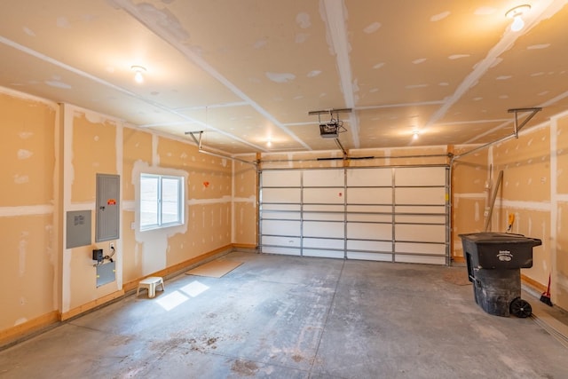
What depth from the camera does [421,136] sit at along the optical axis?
4906 mm

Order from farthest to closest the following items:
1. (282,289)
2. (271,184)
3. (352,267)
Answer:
(271,184)
(352,267)
(282,289)

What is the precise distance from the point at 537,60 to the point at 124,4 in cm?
290

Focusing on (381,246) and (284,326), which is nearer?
(284,326)

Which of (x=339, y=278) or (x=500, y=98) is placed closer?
(x=500, y=98)

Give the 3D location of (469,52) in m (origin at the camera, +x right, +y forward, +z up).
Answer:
(1.36, 1.92, 1.00)

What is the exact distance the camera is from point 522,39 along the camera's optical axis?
5.73 ft

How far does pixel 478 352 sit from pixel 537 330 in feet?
3.52

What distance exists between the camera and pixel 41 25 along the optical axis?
5.26ft

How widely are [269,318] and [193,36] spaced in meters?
3.15

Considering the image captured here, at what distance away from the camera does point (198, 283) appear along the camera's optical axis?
15.4ft

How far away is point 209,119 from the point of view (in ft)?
12.5

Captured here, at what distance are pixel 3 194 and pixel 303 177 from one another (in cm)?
534

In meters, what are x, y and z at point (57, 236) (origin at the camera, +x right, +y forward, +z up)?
(-2.73, 3.16, -0.57)

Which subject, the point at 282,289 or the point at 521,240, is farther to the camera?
the point at 282,289

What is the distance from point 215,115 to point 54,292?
9.57 feet

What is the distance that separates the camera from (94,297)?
3.55m

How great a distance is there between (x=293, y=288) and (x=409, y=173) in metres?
3.82

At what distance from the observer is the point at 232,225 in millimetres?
7312

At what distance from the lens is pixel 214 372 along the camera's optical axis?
91.7 inches

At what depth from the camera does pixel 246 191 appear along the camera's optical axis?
23.8ft

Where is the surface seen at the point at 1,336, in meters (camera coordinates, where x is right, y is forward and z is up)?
(-2.85, 2.65, -1.49)

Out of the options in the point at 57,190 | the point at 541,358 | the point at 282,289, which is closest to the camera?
the point at 541,358
